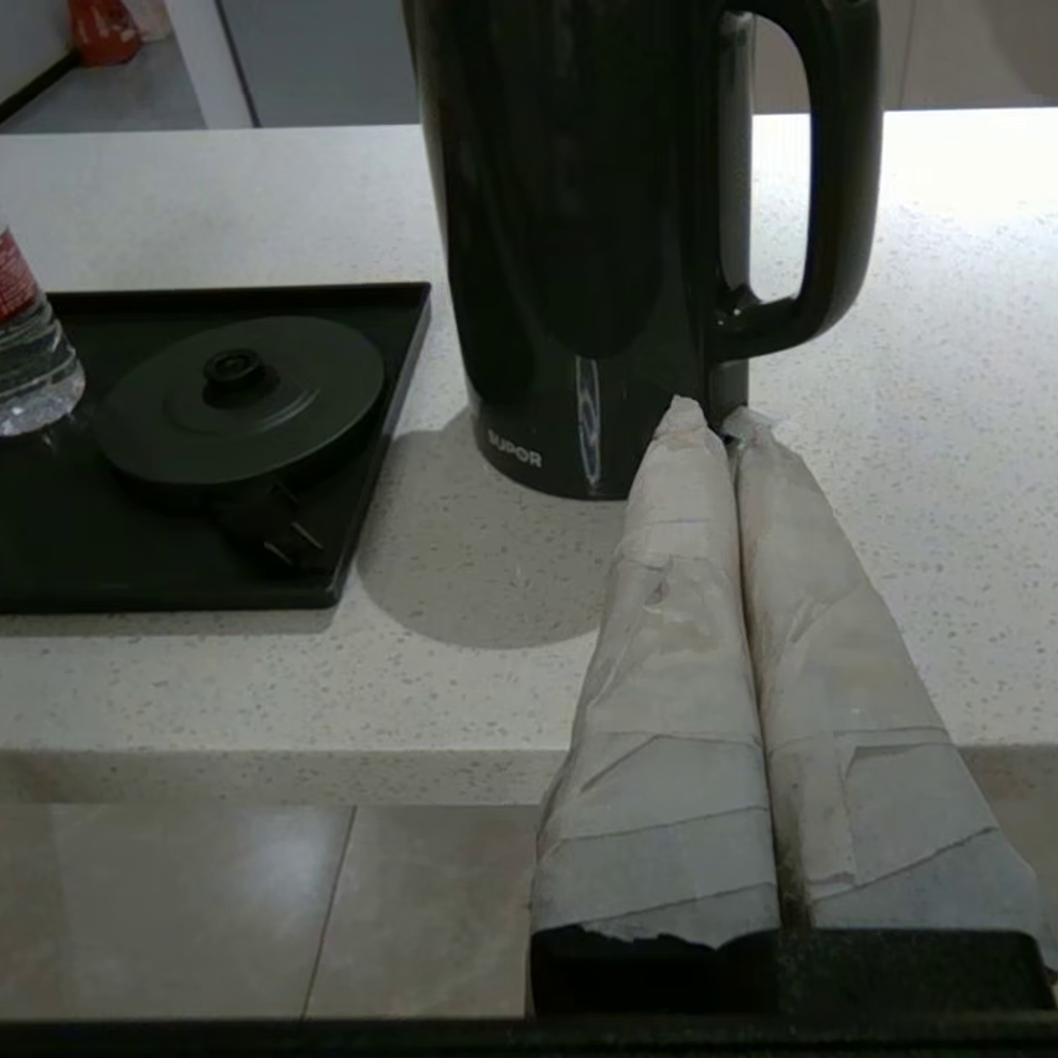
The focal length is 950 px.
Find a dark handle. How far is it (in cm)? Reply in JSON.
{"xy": [792, 318], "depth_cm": 35.6}
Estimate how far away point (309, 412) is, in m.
0.457
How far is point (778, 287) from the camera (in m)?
0.565
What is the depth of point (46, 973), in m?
1.156
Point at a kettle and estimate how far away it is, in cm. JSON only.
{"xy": [582, 93], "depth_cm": 31.1}
